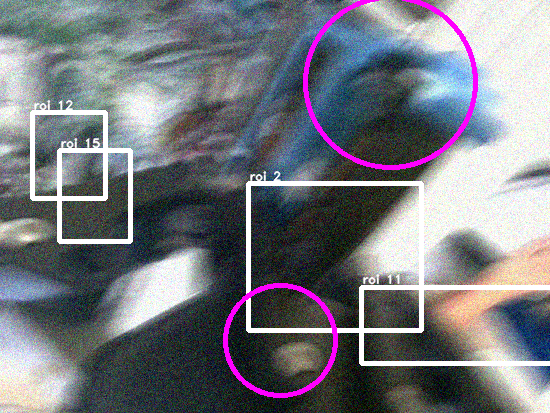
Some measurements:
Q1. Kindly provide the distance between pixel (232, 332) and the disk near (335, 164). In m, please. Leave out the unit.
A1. 0.060

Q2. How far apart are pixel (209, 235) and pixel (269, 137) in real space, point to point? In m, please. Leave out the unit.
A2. 0.076

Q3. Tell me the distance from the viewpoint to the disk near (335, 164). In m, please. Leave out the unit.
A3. 0.107

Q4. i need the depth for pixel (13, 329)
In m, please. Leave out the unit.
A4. 0.060

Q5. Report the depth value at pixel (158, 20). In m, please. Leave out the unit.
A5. 0.336

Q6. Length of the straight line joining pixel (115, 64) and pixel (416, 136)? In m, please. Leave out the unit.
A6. 0.359

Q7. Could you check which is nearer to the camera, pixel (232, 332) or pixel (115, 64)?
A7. pixel (232, 332)

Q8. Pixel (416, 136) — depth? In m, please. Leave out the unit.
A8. 0.089

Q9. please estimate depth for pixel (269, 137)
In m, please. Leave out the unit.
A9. 0.168

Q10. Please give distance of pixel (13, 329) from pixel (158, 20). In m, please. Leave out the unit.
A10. 0.351

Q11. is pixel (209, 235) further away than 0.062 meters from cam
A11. Yes.

